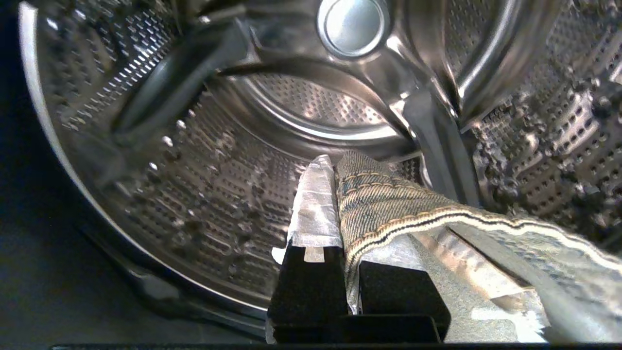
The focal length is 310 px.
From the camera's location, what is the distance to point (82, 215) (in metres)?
0.245

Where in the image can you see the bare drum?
(204, 184)

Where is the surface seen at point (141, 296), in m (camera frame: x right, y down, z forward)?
(-0.148, 0.108, 0.270)

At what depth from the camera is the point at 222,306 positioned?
30.6 cm

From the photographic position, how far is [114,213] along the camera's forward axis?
270mm

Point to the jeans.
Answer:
(388, 204)

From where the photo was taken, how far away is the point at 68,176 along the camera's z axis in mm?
235

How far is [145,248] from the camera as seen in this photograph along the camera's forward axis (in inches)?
11.12

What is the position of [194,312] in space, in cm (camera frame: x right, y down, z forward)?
(-11.0, 13.3, 29.4)

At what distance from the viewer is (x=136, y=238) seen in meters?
0.279

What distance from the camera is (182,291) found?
0.294 metres

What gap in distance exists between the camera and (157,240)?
29.9 cm
